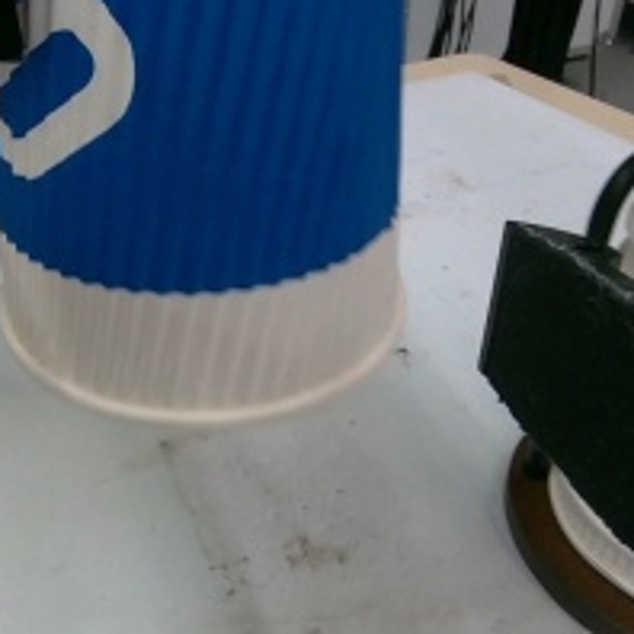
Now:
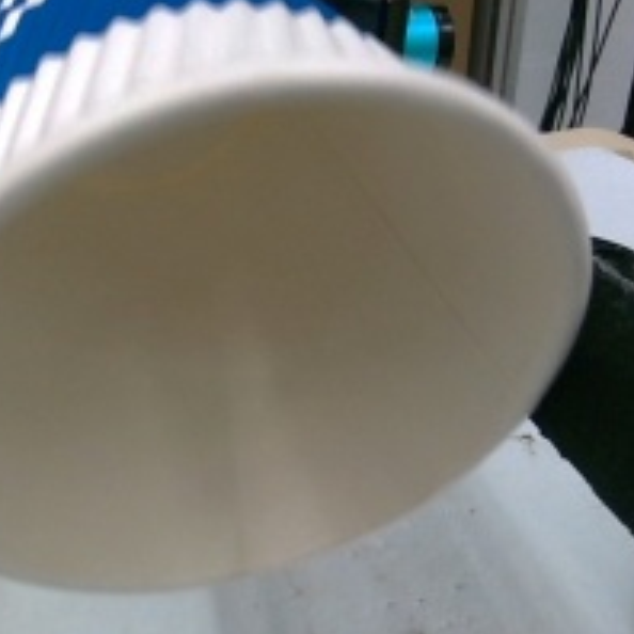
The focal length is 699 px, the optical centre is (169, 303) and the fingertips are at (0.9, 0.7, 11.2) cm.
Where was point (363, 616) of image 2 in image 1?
[252, 527]
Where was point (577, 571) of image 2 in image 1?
[442, 467]
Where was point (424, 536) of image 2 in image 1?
[308, 449]
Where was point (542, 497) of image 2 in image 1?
[415, 405]
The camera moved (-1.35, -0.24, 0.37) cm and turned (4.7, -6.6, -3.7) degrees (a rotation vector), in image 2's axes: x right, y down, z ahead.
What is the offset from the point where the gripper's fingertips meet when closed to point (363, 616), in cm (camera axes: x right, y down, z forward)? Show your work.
Match in image 1: (252, 527)
Lens distortion: small
With the camera's turn undone = (252, 527) rotated by (-4.7, 6.6, 3.7) degrees = (322, 605)
Disparity in x = 322 − 363 = -41 px
Pixels from centre = 322 − 169 = 153 px
Depth = (focal length × move right − pixels from centre × move ahead) ÷ disparity = (699 × (-1.35) − 153 × 0.37) ÷ (-41) = (-943.65 − 56.61) ÷ (-41) = -1000.26 ÷ (-41) = 24.4 cm
Right of the camera = (x − centre x) × depth ÷ focal length = (363 − 169) × 24.4 ÷ 699 = 6.8 cm
Down from the camera = (y − centre y) × depth ÷ focal length = (616 − 303) × 24.4 ÷ 699 = 10.9 cm
From the fingertips = (right, down, depth) − fingertips = (6.8, 10.9, 24.4) − (0.9, 0.7, 11.2) = (5.9, 10.2, 13.2) cm
If I closed now, would that point be between the fingertips? no
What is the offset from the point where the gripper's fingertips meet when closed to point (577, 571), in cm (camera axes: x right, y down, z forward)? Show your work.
Match in image 1: (442, 467)
Lens distortion: small
With the camera's turn undone = (442, 467) rotated by (-4.7, 6.6, 3.7) degrees = (534, 561)
Disparity in x = 534 − 577 = -43 px
Pixels from centre = 534 − 169 = 365 px
Depth = (focal length × move right − pixels from centre × move ahead) ÷ disparity = (699 × (-1.35) − 365 × 0.37) ÷ (-43) = (-943.65 − 135.05) ÷ (-43) = -1078.7 ÷ (-43) = 25.1 cm
Right of the camera ≈ 14.8 cm
Down from the camera ≈ 9.8 cm
From the fingertips = (right, down, depth) − fingertips = (14.8, 9.8, 25.1) − (0.9, 0.7, 11.2) = (13.9, 9.1, 13.9) cm
If I closed now, would that point be between the fingertips? no
